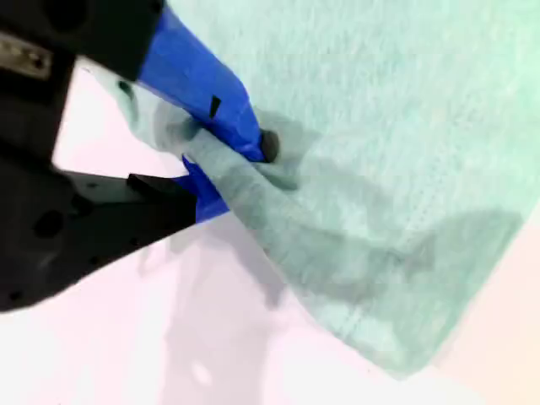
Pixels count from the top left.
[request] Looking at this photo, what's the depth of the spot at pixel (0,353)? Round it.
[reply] I'd say 9 inches.
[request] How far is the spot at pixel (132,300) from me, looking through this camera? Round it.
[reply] The depth is 7 inches.
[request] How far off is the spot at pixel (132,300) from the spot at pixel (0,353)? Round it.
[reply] About 5 inches, straight-line.
